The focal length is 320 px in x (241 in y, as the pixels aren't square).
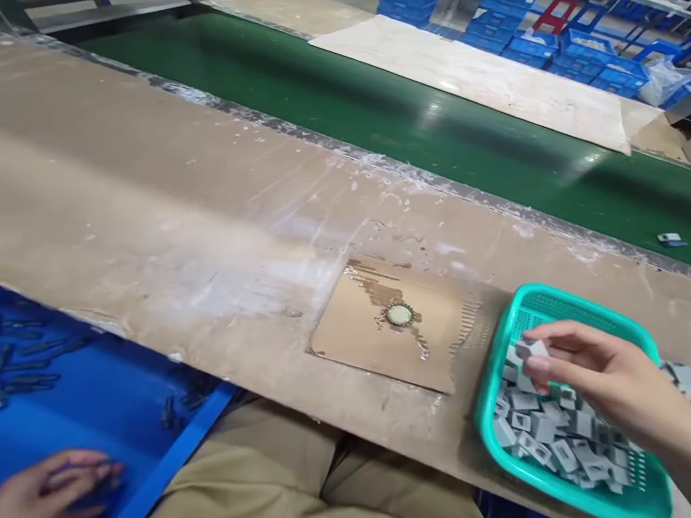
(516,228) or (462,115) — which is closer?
(516,228)

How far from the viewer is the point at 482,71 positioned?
2.441 feet

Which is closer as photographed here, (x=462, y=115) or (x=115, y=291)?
(x=115, y=291)

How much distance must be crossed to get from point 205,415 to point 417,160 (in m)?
0.527

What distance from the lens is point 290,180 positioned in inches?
17.05

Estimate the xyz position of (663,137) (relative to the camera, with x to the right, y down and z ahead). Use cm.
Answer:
(83.9, -42.2, 73.6)

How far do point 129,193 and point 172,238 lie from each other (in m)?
0.100

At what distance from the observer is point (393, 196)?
0.448m

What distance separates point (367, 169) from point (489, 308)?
30.6 centimetres

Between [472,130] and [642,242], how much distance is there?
1.280ft

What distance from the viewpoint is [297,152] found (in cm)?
46.4

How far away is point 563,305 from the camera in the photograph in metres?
0.339

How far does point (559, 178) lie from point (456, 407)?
0.529 m

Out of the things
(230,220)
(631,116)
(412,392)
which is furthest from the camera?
(631,116)

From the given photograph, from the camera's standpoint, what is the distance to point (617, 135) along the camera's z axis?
683 mm

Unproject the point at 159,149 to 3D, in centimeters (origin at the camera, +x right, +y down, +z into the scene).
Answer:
(-25.3, -19.9, 42.5)

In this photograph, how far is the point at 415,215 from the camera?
0.435 metres

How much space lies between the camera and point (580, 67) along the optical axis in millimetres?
2299

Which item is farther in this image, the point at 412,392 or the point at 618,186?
the point at 618,186

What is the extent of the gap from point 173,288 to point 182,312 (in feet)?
0.116

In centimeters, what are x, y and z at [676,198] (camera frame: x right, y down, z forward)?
(64.9, -15.5, 56.7)

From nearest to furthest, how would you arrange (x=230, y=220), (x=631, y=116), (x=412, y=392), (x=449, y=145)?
(x=412, y=392) < (x=230, y=220) < (x=449, y=145) < (x=631, y=116)

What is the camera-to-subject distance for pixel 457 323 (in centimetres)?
35.4
